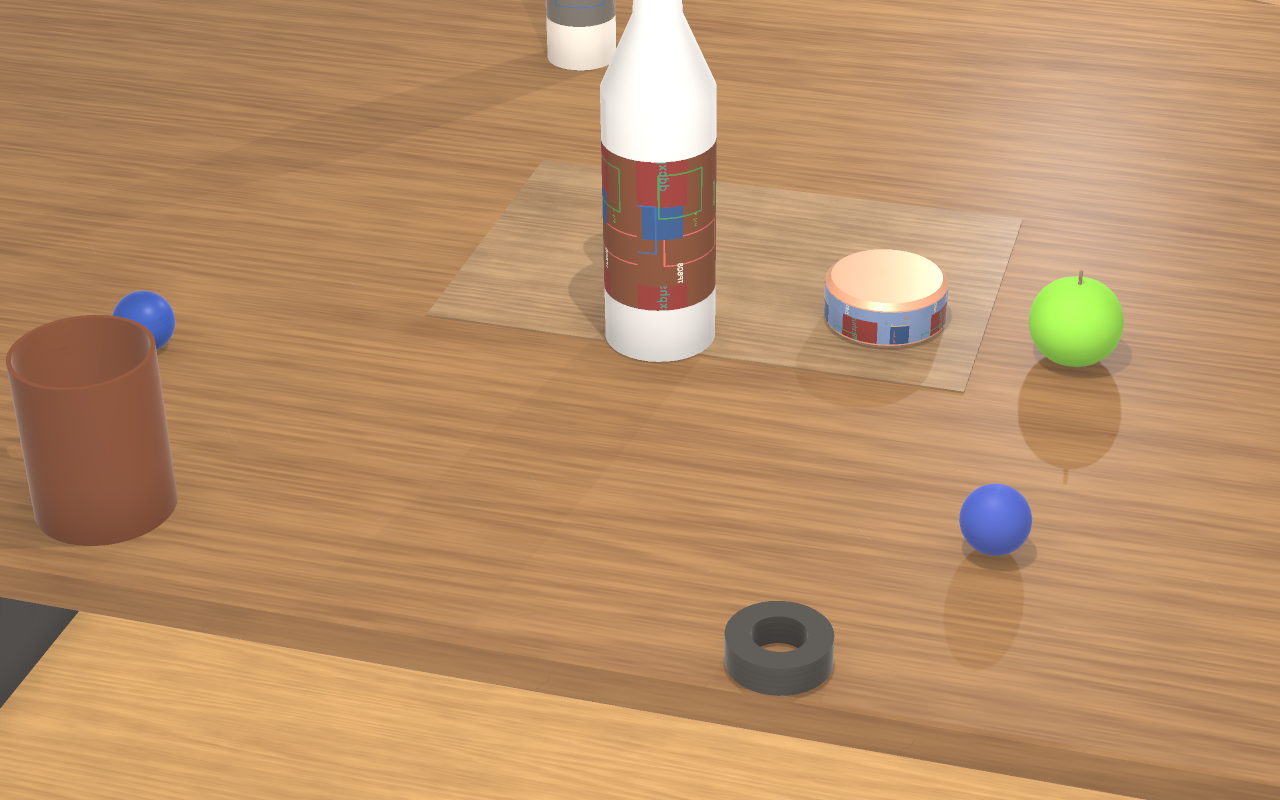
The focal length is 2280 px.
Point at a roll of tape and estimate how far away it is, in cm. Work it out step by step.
Pixel: (773, 665)
Edge pixels: (724, 648), (833, 648)
Span in the image = 833 - 724 = 109 px
True span: about 6.0 cm
Depth = focal length * true span / span in the image = 2280 * 6.0 / 109 = 125.5 cm
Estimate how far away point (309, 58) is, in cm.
199.3
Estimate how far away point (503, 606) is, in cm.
132.2
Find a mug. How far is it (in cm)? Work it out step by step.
Pixel: (93, 430)
Edge pixels: (74, 317), (112, 543)
Span in the image = sqrt((112 - 74)^2 + (543 - 317)^2) = 229 px
True span: about 14.0 cm
Depth = focal length * true span / span in the image = 2280 * 14.0 / 229 = 139.4 cm
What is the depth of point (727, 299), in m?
1.621
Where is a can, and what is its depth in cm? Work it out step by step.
Pixel: (886, 298)
Edge pixels: (824, 294), (947, 302)
Span in the image = sqrt((947 - 824)^2 + (302 - 294)^2) = 123 px
True span: about 8.4 cm
Depth = focal length * true span / span in the image = 2280 * 8.4 / 123 = 155.7 cm
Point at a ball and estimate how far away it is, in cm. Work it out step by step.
Pixel: (995, 519)
Edge pixels: (959, 520), (1031, 520)
Span in the image = 1031 - 959 = 72 px
True span: about 4.2 cm
Depth = focal length * true span / span in the image = 2280 * 4.2 / 72 = 133.0 cm
